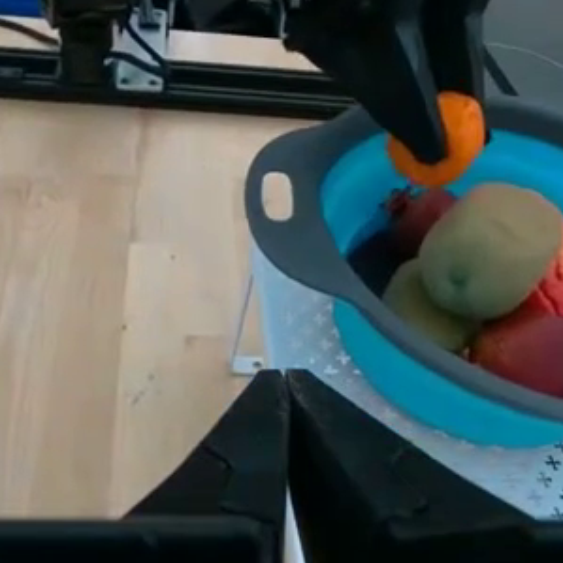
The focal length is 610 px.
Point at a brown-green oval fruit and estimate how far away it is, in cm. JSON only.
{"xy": [488, 251], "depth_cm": 22.8}
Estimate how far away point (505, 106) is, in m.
0.321
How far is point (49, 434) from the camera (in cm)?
40.4
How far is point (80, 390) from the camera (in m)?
0.427
